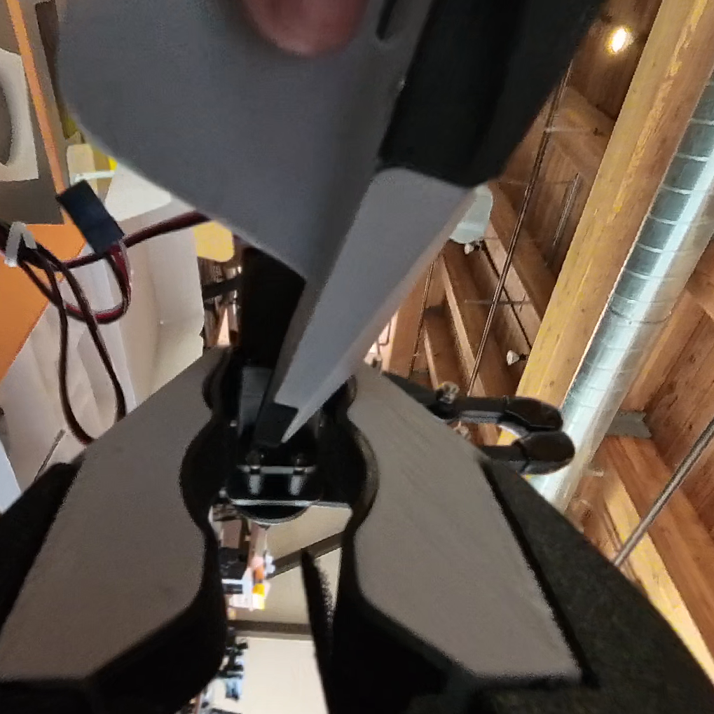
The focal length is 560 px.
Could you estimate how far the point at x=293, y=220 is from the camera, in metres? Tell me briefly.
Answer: Roughly 0.089 m from the viewpoint.
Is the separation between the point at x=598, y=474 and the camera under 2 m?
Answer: no
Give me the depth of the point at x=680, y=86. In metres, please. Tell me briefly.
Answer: Roughly 2.588 m.
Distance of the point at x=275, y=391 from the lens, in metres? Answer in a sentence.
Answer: I'd say 0.107 m.
